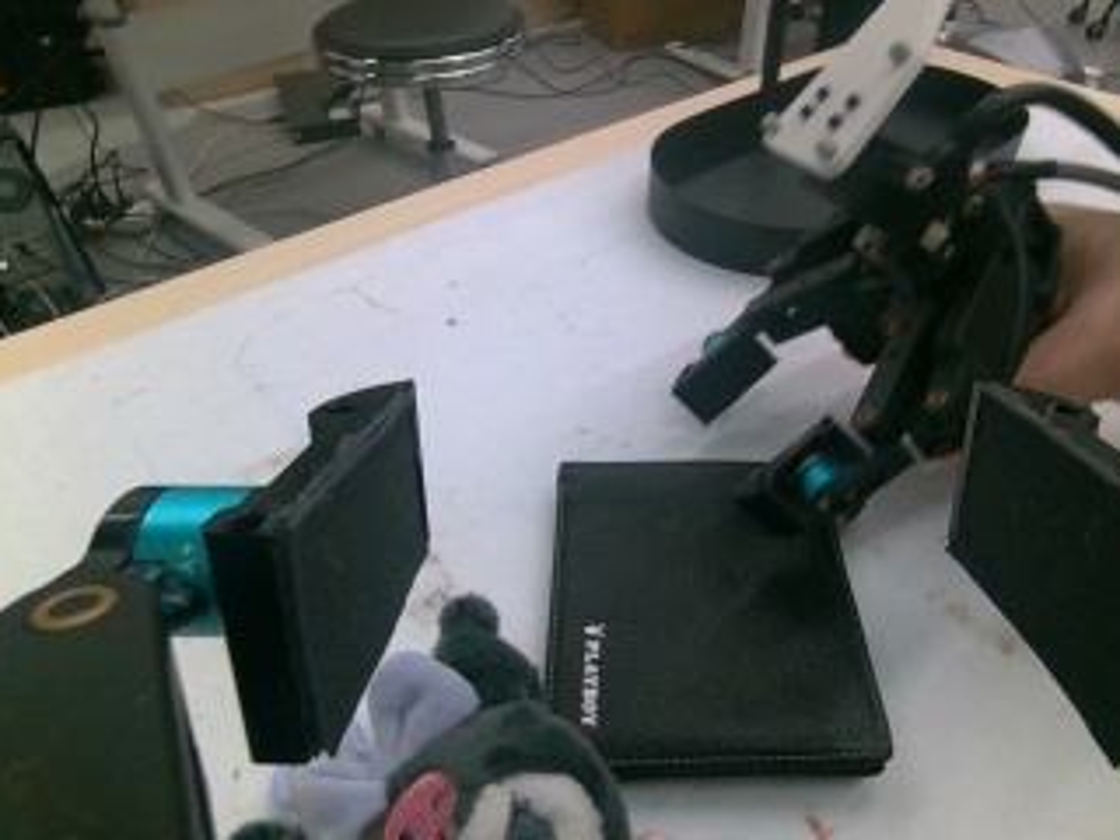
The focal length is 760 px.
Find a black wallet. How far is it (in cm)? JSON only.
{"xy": [708, 656], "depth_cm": 22.4}
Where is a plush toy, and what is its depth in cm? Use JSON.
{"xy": [467, 768], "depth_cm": 15.9}
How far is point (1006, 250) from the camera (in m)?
0.223
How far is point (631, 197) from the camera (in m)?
0.471
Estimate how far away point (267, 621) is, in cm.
6.9
